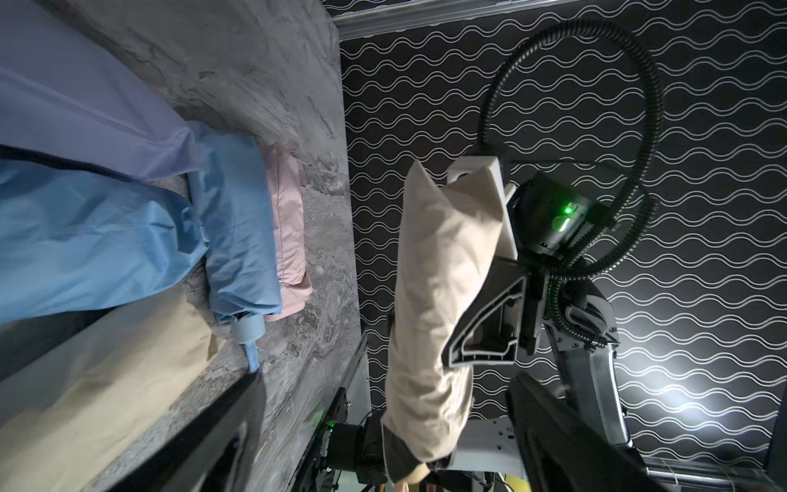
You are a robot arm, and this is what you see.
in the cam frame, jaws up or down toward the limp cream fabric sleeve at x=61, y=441 Down.
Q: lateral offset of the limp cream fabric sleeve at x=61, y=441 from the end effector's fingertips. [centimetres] Left by 15.1 centimetres.
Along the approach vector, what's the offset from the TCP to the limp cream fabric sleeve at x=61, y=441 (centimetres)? 1.1 centimetres.
